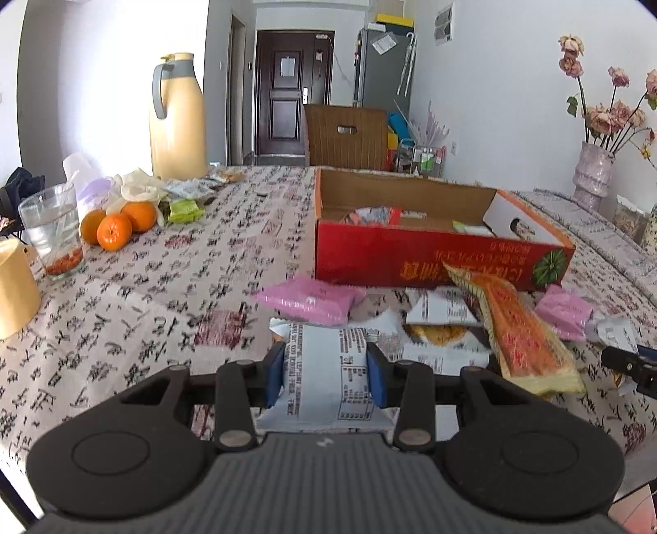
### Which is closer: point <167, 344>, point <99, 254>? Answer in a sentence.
Of point <167, 344> and point <99, 254>, the camera is closer to point <167, 344>.

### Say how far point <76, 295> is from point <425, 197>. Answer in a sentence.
The vector from point <76, 295> to point <425, 197> has a length of 52.7 cm.

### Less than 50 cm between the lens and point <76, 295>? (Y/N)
Y

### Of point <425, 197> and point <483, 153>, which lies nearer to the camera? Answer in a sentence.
Between point <425, 197> and point <483, 153>, the one closer to the camera is point <425, 197>.

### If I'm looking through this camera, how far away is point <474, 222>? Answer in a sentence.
Measured from the camera, point <474, 222> is 51.4 cm away.

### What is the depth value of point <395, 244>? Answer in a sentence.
Seen from the camera, point <395, 244> lies at a depth of 28.6 cm.

